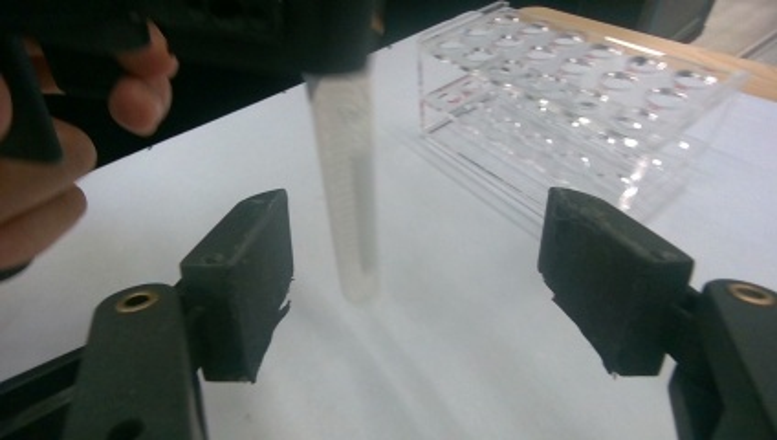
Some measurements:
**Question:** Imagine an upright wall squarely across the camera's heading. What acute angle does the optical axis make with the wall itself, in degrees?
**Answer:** 43°

